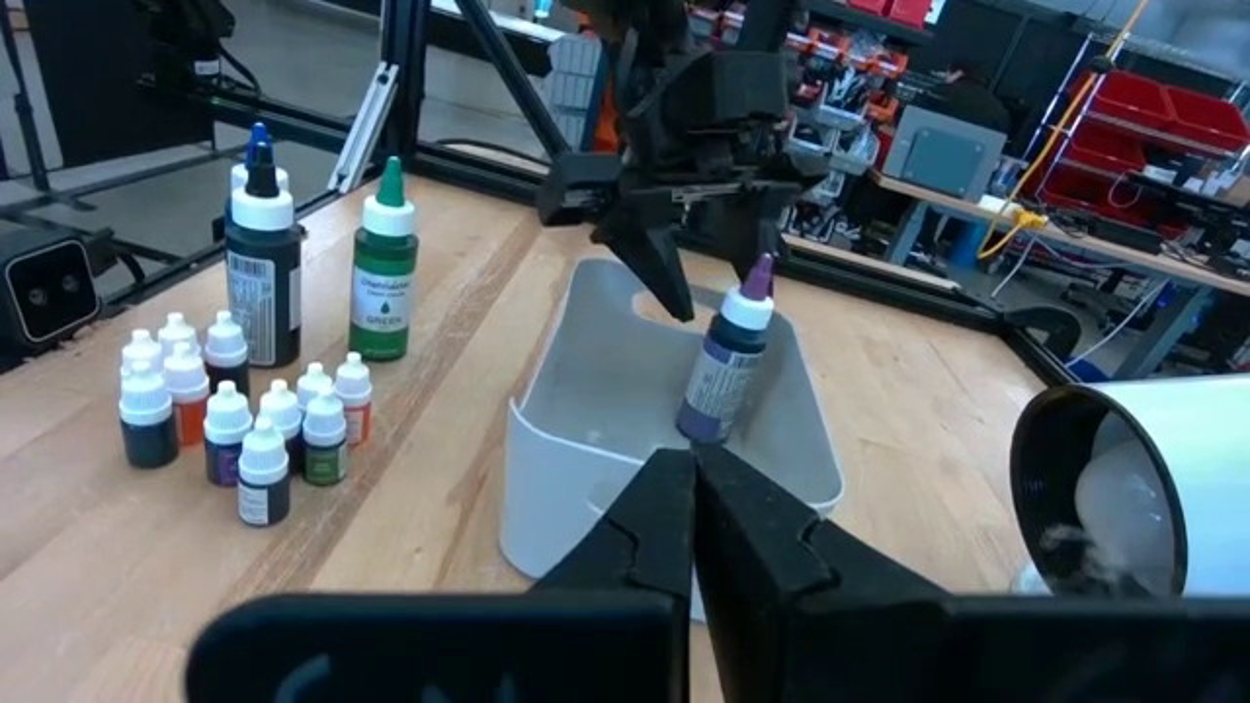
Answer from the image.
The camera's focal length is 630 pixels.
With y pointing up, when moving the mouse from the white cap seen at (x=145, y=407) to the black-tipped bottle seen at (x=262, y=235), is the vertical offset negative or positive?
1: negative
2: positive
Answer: 2
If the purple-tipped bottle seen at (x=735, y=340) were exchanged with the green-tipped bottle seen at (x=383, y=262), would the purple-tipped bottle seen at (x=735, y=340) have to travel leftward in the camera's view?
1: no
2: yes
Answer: 2
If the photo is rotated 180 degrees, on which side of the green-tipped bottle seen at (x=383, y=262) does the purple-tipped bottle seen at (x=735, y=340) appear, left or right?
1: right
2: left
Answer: 2
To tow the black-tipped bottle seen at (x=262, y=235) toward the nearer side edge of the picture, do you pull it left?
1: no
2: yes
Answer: 2
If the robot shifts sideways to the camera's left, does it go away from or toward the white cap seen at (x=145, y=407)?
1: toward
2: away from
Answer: 1
